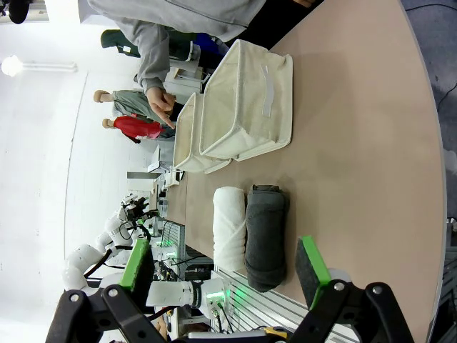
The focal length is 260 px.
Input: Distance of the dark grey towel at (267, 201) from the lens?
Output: About 487 mm from the camera.
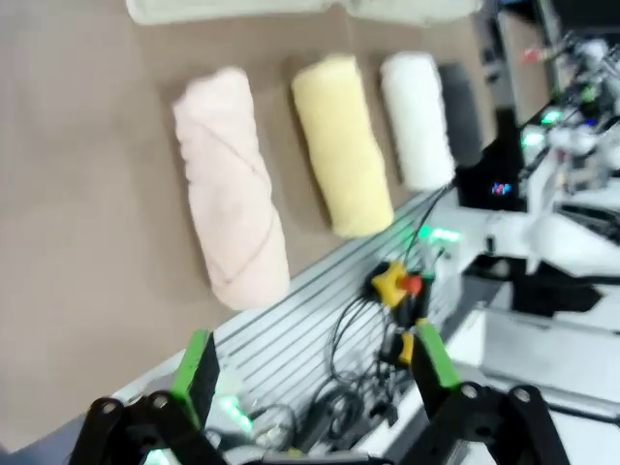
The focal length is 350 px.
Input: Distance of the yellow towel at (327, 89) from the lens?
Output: About 357 mm from the camera.
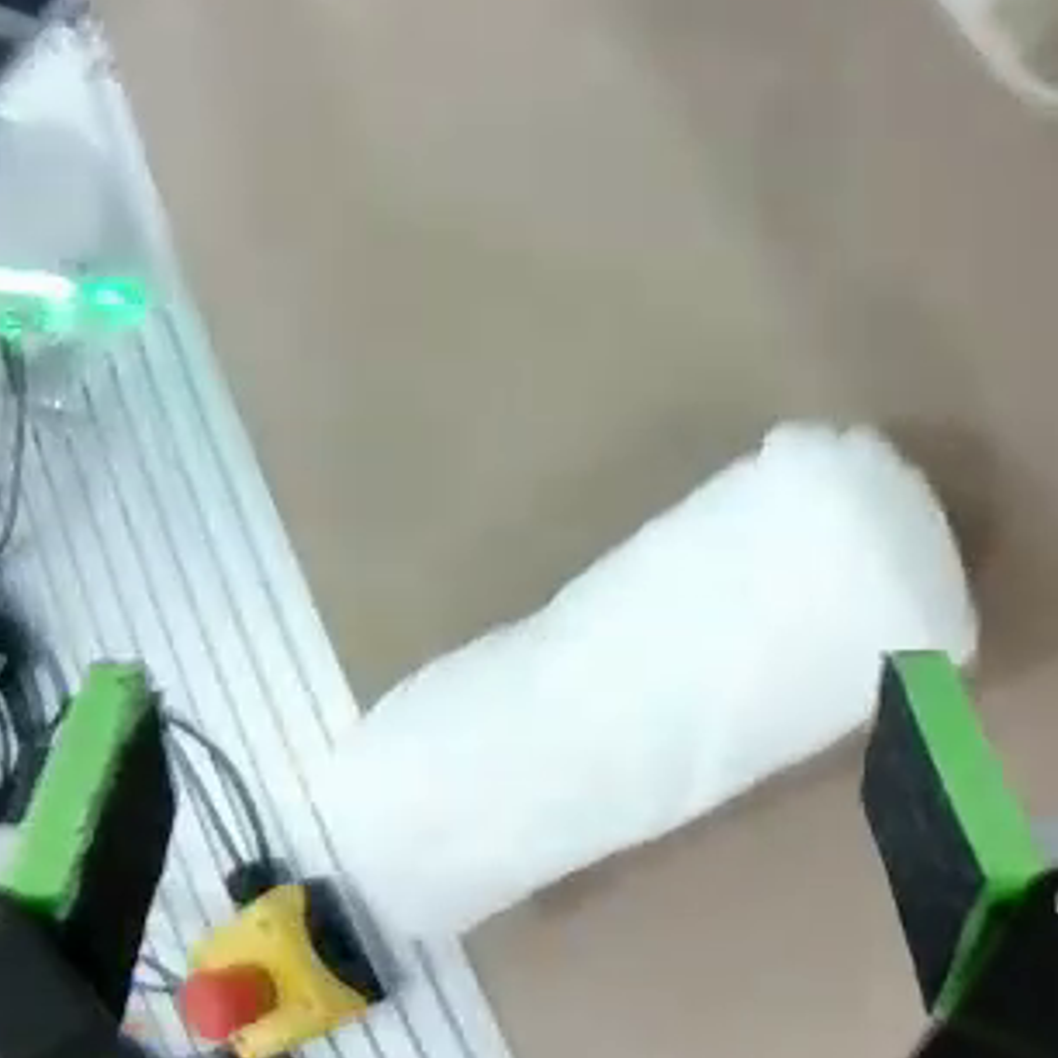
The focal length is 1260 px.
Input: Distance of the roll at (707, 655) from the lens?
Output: About 320 mm from the camera.
